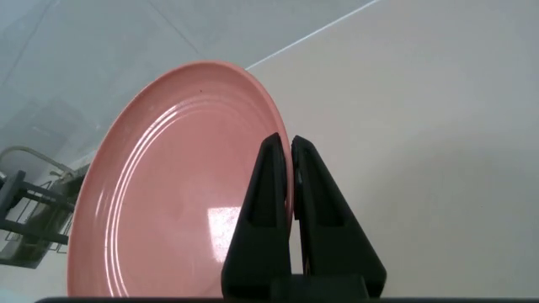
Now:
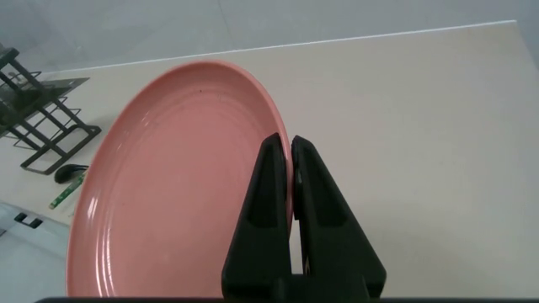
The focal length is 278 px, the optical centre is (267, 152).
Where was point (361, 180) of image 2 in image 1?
[391, 211]
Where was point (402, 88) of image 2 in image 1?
[408, 65]
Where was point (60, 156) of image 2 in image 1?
hidden
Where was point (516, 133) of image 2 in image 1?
out of view
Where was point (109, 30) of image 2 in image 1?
[111, 106]
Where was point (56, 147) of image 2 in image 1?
hidden
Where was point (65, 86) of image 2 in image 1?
hidden
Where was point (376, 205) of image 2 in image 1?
[419, 245]
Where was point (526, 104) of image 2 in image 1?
out of view
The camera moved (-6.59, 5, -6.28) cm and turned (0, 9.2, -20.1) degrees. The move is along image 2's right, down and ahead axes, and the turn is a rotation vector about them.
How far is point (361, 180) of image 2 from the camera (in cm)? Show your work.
Same point in image 1: (391, 211)
Lens distortion: small
Without the rotation = (391, 211) rotated by (0, -9.2, 20.1) degrees = (316, 238)
Disparity in y = 238 - 180 = 58 px
Pixels from centre = 238 - 152 = 86 px
Depth = (focal length * move down - pixels from centre * move ahead) / disparity = (278 * 5 - 86 * (-6.28)) / 58 = (1390 - (-540.08)) / 58 = 1930.08 / 58 = 33.3 cm
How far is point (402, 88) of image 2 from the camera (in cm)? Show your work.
Same point in image 1: (408, 65)
Lens distortion: small
Without the rotation = (408, 65) rotated by (0, -9.2, 20.1) degrees = (376, 114)
Disparity in x = 376 - 402 = -26 px
Pixels from centre = 376 - 267 = 109 px
Depth = (focal length * move right - pixels from centre * move ahead) / disparity = (278 * (-6.59) - 109 * (-6.28)) / (-26) = (-1832.02 - (-684.52)) / (-26) = -1147.5 / (-26) = 44.1 cm
